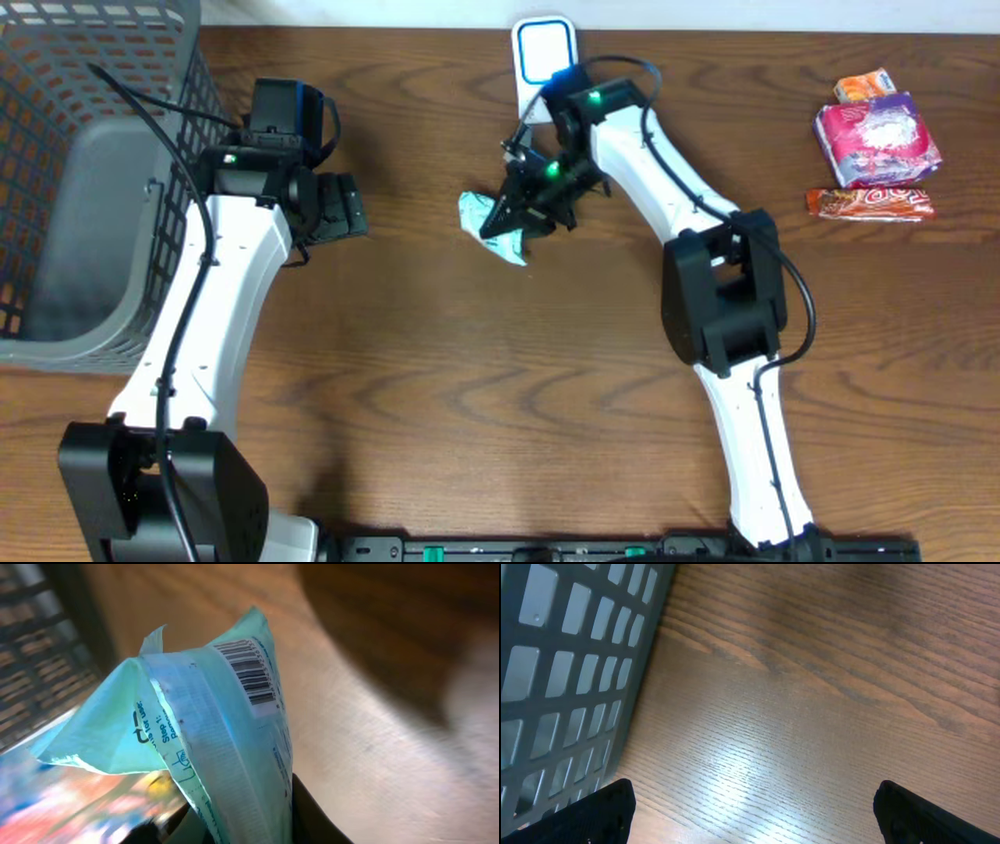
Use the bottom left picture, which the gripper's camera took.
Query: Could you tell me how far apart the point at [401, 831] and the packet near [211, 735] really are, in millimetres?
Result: 135 millimetres
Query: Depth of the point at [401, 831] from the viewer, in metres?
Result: 0.137 metres
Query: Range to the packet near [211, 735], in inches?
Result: 2.4 inches
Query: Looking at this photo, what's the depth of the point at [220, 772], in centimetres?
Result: 6.2 centimetres
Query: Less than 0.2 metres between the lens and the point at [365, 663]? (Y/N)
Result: Y
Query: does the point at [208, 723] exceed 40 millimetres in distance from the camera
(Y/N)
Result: Y
